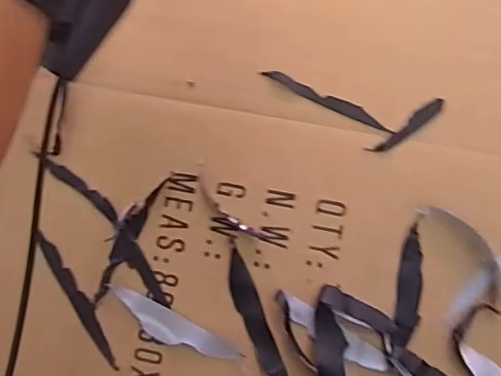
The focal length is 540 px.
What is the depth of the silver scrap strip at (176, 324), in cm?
36.0
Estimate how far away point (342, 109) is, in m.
0.363
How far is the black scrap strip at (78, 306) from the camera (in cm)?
36.8
